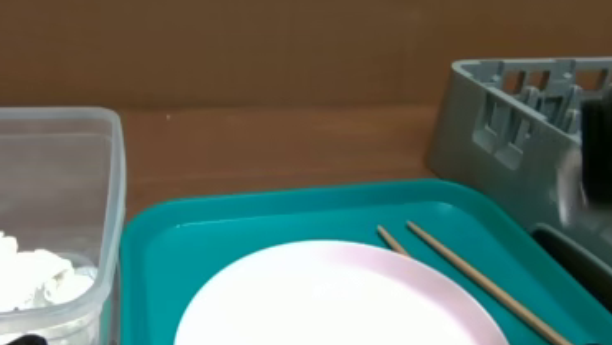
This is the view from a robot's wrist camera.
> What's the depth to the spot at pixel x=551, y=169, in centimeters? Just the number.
39.9
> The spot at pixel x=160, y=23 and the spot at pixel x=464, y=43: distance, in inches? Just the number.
14.2
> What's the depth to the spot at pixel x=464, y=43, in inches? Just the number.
26.0
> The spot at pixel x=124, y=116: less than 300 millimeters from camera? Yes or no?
no
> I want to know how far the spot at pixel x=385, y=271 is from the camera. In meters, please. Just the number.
0.362
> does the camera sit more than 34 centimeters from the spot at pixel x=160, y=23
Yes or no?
yes
